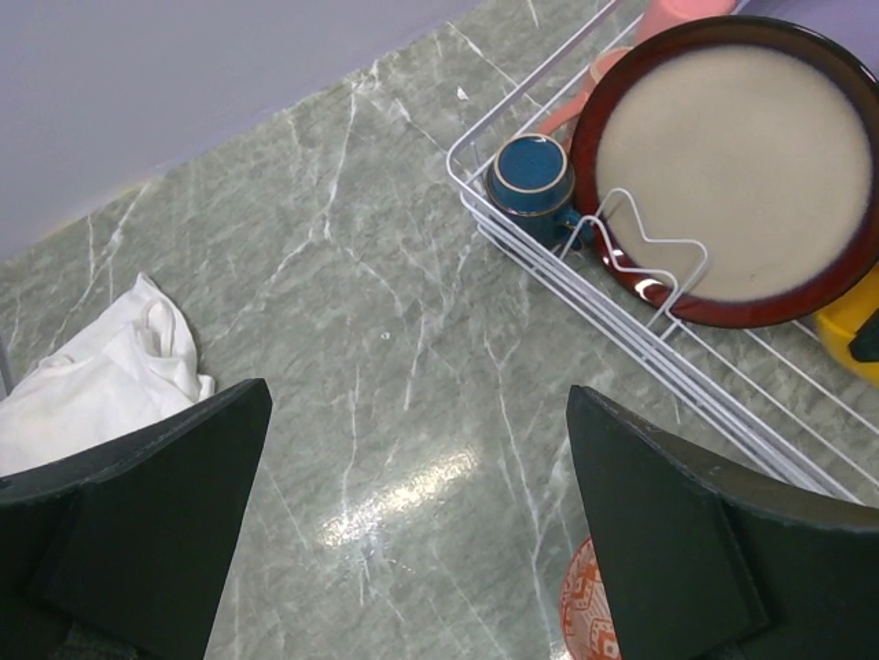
Question: Turn this picture through a half turn: is the dark-red-rimmed plate at x=736, y=123 then on the left or right of it?
Answer: Left.

Question: In photo terms, if a rope tied to the dish rack at x=801, y=418 is pulled rightwards, does the dish rack at x=801, y=418 move toward the centre or away from the centre?
Answer: Away from the centre.

